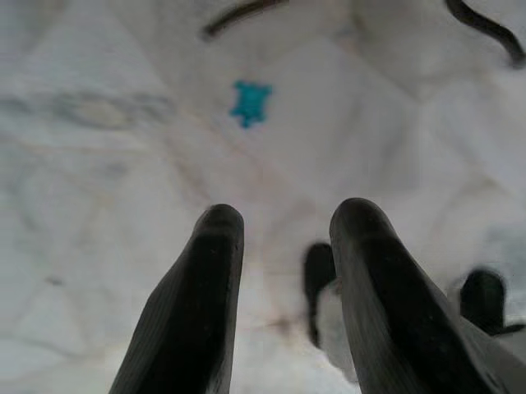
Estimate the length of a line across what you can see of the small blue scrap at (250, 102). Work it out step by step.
Physical size ≈ 8.9 cm
Edges: (245, 128), (254, 82)
Size in pixels = √((254 - 245)² + (128 - 82)²) = 47 px
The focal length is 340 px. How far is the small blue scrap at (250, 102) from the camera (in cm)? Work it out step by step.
Depth = focal length × physical size / size in pixels = 340 × 8.9 / 47 = 64.4 cm
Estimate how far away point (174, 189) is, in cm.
63.7
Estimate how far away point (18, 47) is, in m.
0.82
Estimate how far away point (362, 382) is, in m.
0.08
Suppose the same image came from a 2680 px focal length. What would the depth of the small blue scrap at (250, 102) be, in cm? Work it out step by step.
Depth = focal length × physical size / size in pixels = 2680 × 8.9 / 47 = 507.5 cm
